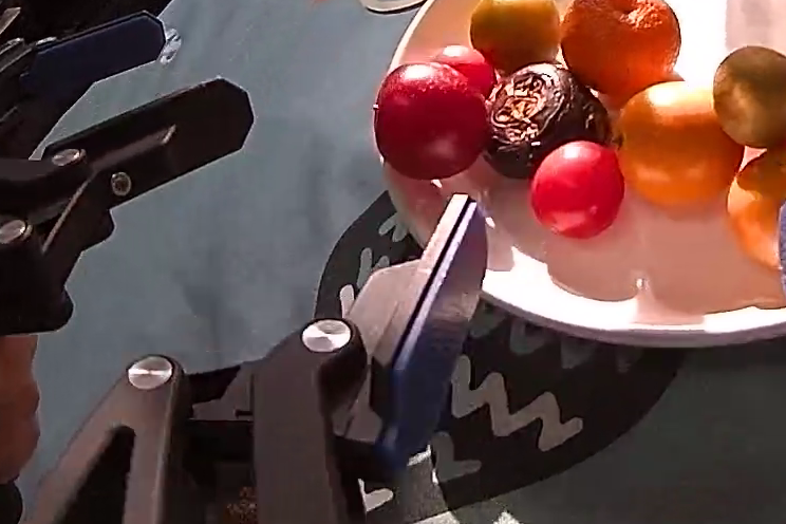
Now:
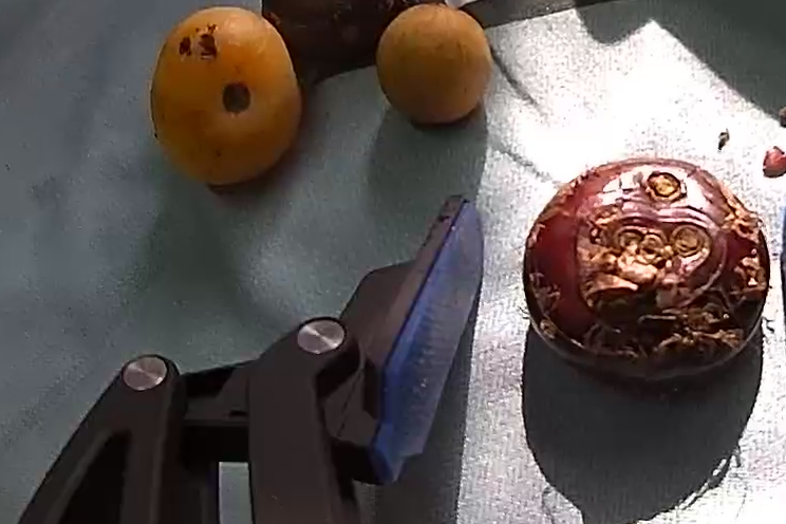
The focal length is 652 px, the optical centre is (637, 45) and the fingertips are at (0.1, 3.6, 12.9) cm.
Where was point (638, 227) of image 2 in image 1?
out of view
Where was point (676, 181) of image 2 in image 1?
out of view
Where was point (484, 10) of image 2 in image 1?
[384, 515]
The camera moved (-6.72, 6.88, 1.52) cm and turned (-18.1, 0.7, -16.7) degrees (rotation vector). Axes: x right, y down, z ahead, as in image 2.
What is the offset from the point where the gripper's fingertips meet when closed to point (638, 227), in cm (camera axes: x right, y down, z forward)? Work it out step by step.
Same point in image 1: out of view, so can't triangulate
Depth by eye ≈ 10.6 cm
Right of the camera = (x − centre x) × depth / focal length = (638 − 637) × 10.6 / 652 = 0.0 cm
Down from the camera = (y − centre y) × depth / focal length = (227 − 45) × 10.6 / 652 = 3.0 cm
From the fingertips = (right, down, depth) − fingertips = (0.0, 3.0, 10.6) − (0.1, 3.6, 12.9) = (-0.1, -0.6, -2.3) cm
Between the fingers? maybe
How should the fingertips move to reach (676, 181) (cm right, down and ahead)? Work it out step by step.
Same point in image 1: out of view, so can't triangulate
Depth by eye ≈ 11.3 cm
Right of the camera = (x − centre x) × depth / focal length = (676 − 637) × 11.3 / 652 = 0.7 cm
Down from the camera = (y − centre y) × depth / focal length = (181 − 45) × 11.3 / 652 = 2.4 cm
From the fingertips = (right, down, depth) − fingertips = (0.7, 2.4, 11.3) − (0.1, 3.6, 12.9) = (0.6, -1.2, -1.6) cm
Between the fingers? maybe
